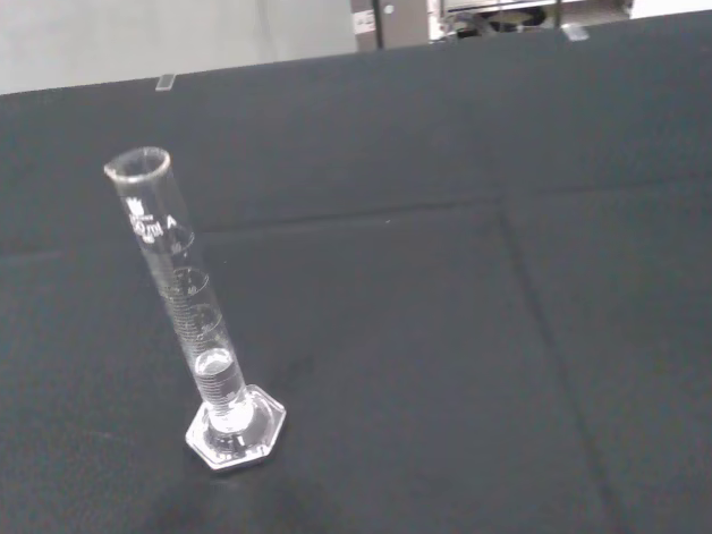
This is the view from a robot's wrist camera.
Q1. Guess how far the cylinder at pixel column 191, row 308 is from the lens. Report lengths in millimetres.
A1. 358 mm.

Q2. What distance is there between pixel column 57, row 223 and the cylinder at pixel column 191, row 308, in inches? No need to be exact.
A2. 14 in.

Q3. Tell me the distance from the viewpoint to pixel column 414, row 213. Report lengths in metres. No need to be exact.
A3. 0.59 m.

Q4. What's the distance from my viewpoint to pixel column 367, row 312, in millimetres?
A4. 506 mm.

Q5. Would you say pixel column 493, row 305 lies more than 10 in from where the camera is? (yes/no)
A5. Yes.

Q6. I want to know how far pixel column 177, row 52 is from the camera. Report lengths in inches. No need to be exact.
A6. 79 in.

